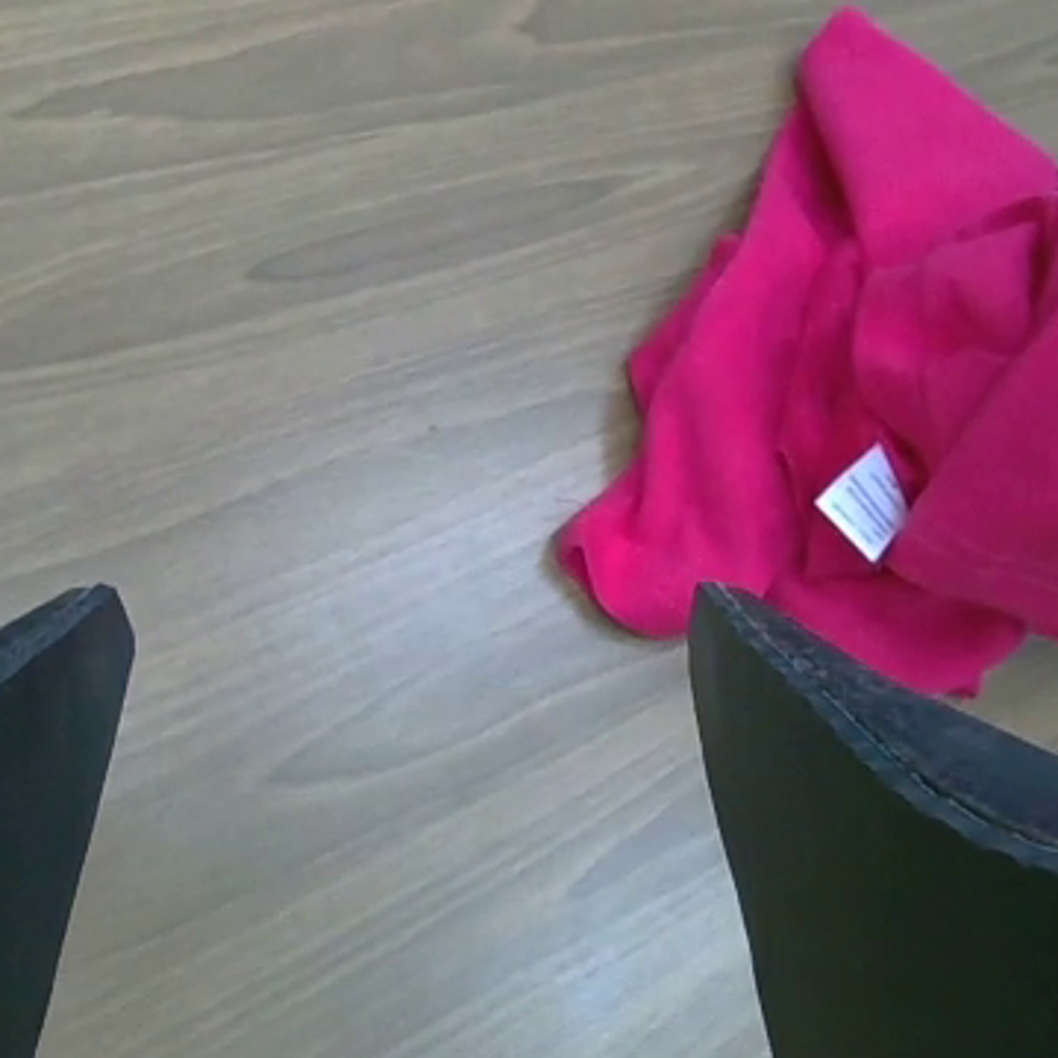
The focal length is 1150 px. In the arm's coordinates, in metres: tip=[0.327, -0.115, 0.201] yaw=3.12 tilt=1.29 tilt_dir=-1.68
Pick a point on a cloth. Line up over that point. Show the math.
Cloth: pixel (924, 295)
Where the gripper would land: (224, 786)
Offset right in the image ≈ 0.195 m
Offset up in the image ≈ 0.145 m
Image right, in the arm's axes = (cos(yaw), sin(yaw)) = (cos(3.12), sin(3.12)) = (-1.000, 0.022)
Image up, in the arm's axes = (-sin(yaw), cos(yaw)) = (-0.022, -1.000)
Move = offset right · image right + offset up · image up = 0.195 · (-1.000, 0.022) + 0.145 · (-0.022, -1.000) = (-0.198, -0.141) m
New position = tip + move = (0.327, -0.115) + (-0.198, -0.141) = (0.129, -0.256) m
Distance to move = √((-0.198)² + (-0.141)²) = 0.243 m
Lined up before moving (within 0.02 m)? 0.243 ≥ 0.02, so no
